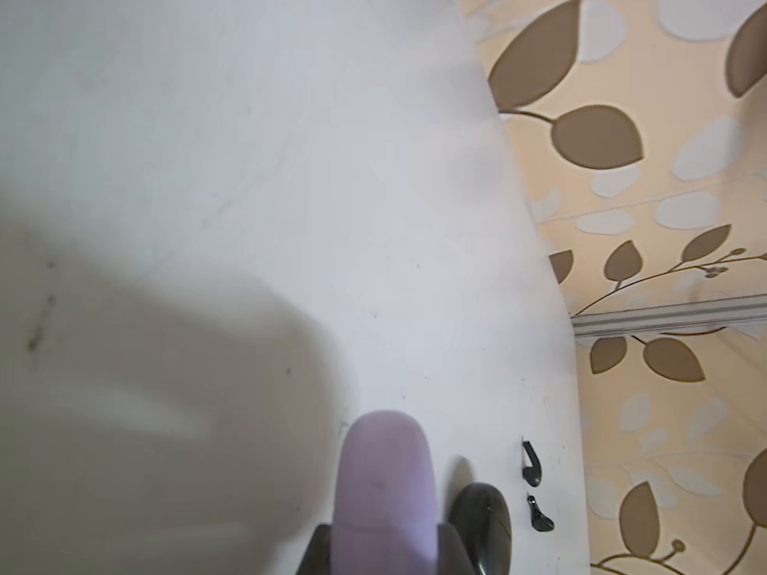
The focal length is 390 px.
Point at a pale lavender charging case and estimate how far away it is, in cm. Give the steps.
Position in the image: (384, 516)
Endpoints: (331, 542), (436, 544)
Apparent size = sqrt((436 - 331)^2 + (544 - 542)^2) = 105 px
True size: about 1.9 cm
Depth = focal length * true size / apparent size = 390 * 1.9 / 105 = 7.1 cm
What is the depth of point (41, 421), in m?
0.062
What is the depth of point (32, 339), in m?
0.062
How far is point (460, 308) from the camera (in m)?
0.232
